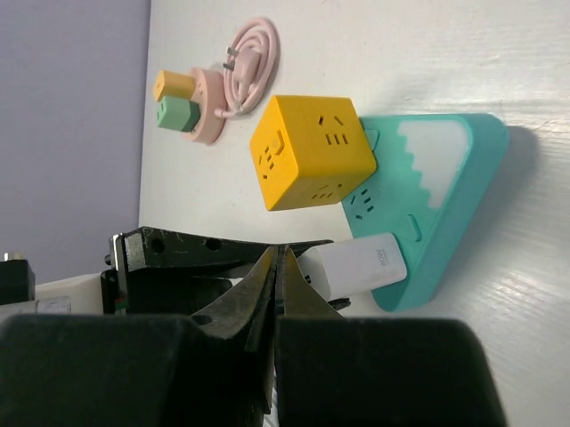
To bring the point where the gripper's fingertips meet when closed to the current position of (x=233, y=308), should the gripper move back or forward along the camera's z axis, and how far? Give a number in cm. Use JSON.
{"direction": "back", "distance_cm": 6.6}

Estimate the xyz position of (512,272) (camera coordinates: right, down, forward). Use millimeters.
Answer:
(128, 35, 202)

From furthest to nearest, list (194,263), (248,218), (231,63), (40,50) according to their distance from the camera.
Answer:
(40,50) > (248,218) > (231,63) > (194,263)

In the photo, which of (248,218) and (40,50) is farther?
(40,50)

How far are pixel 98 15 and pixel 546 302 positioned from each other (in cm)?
81.5

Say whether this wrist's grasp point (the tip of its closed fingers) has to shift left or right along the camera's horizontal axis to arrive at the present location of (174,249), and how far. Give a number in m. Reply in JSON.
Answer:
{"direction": "left", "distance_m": 0.055}

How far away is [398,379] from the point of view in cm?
3.0

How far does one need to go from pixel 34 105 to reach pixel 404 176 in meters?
0.709

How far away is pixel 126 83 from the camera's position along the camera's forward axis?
0.720m

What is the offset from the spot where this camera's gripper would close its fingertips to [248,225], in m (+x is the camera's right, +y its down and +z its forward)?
(-0.049, -0.002, 0.278)

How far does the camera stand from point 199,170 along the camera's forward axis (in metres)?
0.535

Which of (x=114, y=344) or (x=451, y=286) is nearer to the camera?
(x=114, y=344)

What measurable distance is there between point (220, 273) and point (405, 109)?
174 millimetres

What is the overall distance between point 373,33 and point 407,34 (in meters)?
0.033

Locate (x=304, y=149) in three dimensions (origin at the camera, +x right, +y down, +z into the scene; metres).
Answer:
(0.007, -0.037, 0.210)

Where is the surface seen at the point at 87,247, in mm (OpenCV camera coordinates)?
(-441, 77, 748)

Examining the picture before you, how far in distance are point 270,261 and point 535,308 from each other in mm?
164

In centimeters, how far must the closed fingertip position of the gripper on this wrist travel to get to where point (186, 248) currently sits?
6.0

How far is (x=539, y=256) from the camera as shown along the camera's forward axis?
19.1 cm

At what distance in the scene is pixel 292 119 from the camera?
21.5 centimetres

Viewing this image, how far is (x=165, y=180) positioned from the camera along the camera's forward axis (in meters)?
0.653

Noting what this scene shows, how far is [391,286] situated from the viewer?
0.744 ft

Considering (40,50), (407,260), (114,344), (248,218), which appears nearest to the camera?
(114,344)

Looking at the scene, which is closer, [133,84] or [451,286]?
[451,286]

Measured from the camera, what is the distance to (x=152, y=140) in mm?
710

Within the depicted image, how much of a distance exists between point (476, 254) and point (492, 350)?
0.191 feet

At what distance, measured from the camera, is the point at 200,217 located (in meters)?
0.534
